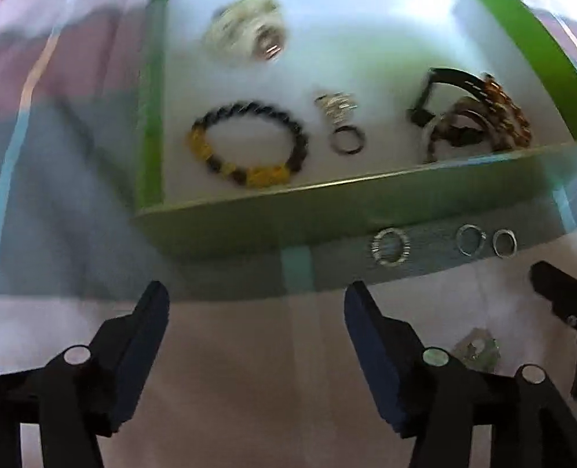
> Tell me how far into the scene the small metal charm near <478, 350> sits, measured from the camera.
18.0 cm
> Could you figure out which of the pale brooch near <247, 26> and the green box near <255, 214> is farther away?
the pale brooch
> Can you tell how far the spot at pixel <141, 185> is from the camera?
12.7 cm
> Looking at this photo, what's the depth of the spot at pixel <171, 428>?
16.0 cm
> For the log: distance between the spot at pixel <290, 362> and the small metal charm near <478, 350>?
10.9 cm
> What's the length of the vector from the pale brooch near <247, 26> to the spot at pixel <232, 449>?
25.2 cm
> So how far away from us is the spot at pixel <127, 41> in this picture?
25.1 cm
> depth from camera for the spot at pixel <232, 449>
15.8 cm
